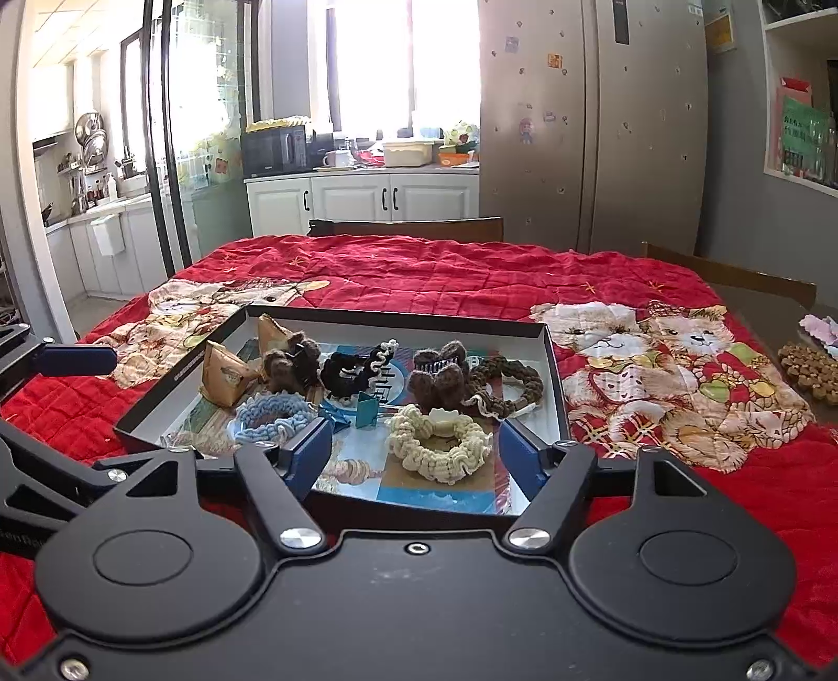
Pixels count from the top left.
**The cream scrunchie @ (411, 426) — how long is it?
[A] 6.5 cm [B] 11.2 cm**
[A] 6.5 cm

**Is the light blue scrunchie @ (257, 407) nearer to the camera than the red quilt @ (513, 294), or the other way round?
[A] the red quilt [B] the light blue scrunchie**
[B] the light blue scrunchie

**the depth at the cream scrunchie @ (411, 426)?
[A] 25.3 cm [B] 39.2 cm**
[A] 25.3 cm

